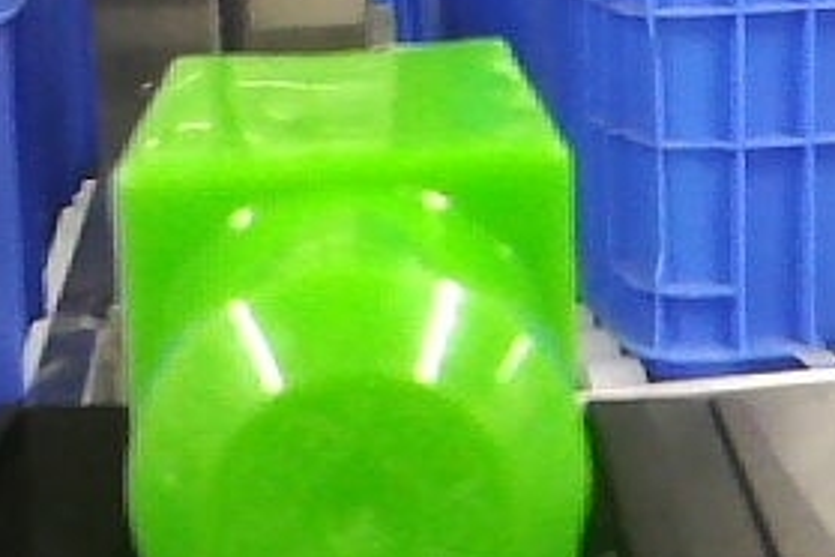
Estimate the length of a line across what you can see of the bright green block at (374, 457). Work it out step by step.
Real size ≈ 2.8 cm
Edges: (128, 468), (589, 448)
Size in the image = sqrt((589 - 128)^2 + (468 - 448)^2) = 461 px
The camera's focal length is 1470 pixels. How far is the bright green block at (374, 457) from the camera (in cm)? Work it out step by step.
Depth = focal length * real size / size in the image = 1470 * 2.8 / 461 = 8.9 cm
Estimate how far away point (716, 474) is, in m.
0.10
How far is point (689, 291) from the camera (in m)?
0.53
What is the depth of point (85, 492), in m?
0.10
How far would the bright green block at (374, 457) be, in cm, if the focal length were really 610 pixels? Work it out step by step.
Depth = focal length * real size / size in the image = 610 * 2.8 / 461 = 3.7 cm
